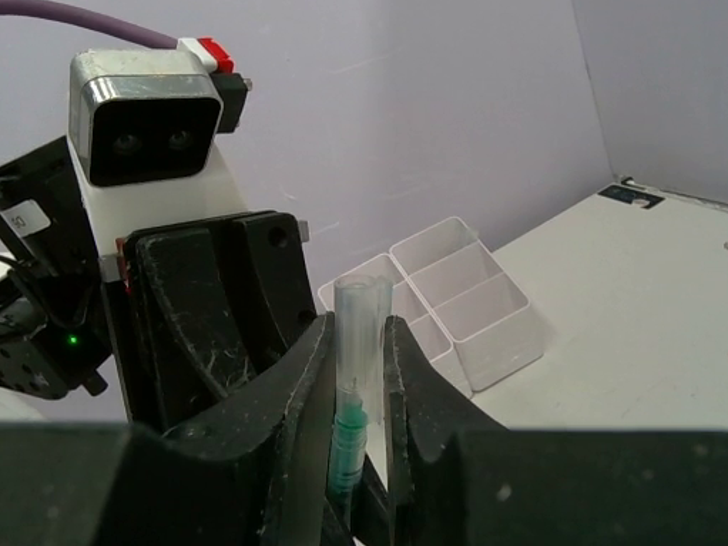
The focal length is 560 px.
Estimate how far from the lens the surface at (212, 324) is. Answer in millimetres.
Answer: Around 184 mm.
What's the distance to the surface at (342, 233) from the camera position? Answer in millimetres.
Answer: Around 814 mm.
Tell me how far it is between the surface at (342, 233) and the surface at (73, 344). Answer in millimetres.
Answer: Around 543 mm.
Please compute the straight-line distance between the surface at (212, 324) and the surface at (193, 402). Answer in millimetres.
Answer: Around 32 mm.
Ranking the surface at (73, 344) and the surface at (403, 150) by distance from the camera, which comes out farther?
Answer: The surface at (403, 150).
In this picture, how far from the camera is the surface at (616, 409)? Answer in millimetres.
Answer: Around 508 mm.
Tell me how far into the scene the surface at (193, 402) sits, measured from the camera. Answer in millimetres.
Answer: Around 195 mm.
